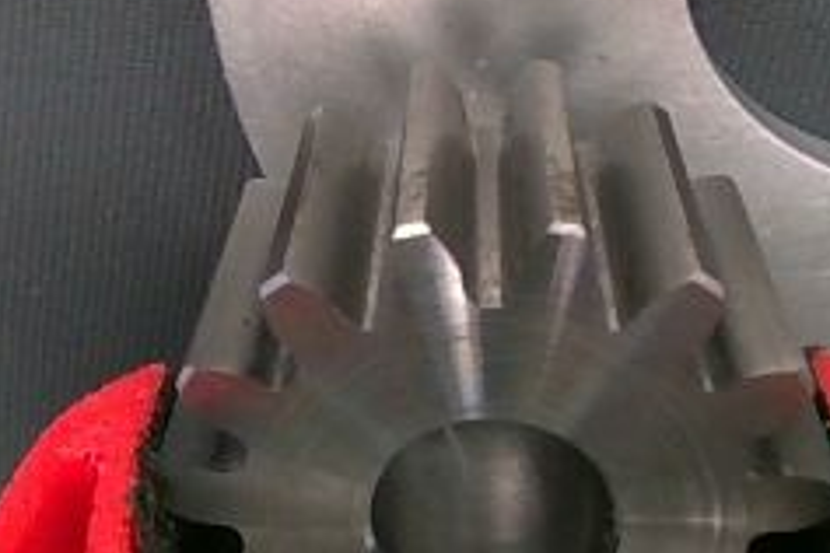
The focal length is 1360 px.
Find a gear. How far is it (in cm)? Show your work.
Pixel: (495, 421)
Opposite edges: (226, 526), (780, 311)
Size in pixels = sqrt((780 - 226)**2 + (526 - 311)**2) = 594 px
Real size ~ 3.7 cm
Distance = focal length * real size / size in pixels = 1360 * 3.7 / 594 = 8.5 cm
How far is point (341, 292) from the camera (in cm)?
8.2
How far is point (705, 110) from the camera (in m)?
0.122
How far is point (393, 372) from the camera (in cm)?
8.1
